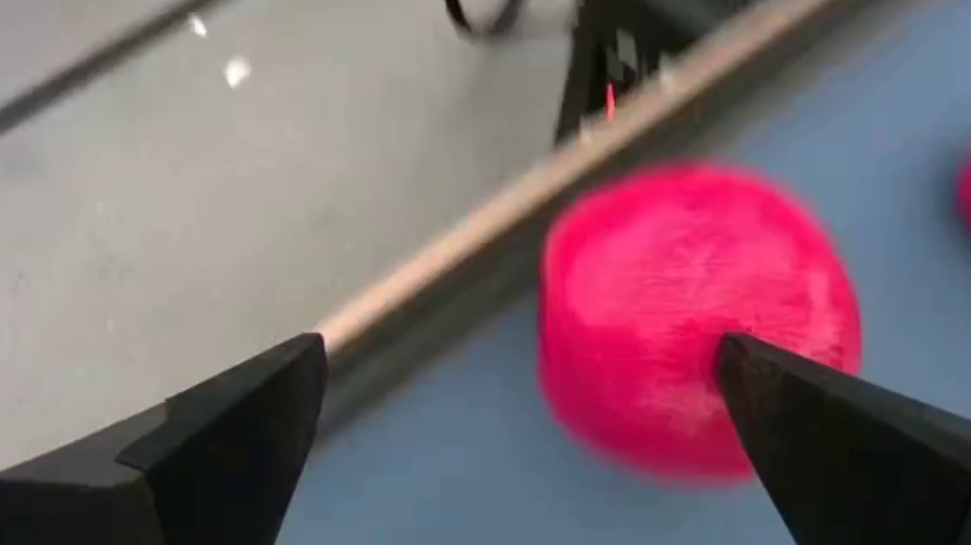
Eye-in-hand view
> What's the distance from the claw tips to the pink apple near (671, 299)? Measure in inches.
1.3
